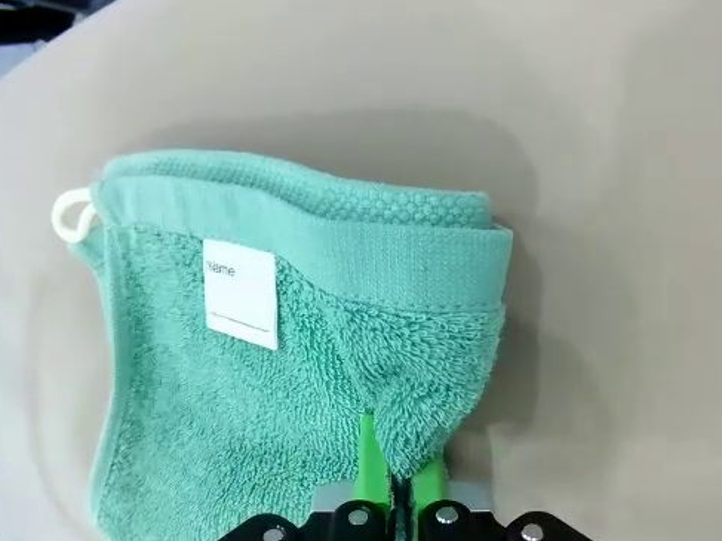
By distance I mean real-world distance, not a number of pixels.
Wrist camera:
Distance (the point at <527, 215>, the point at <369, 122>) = 2.1 inches
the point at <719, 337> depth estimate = 4.5 inches
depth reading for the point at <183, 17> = 7.1 inches
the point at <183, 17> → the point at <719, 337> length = 8.1 inches
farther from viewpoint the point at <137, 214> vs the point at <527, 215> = the point at <137, 214>
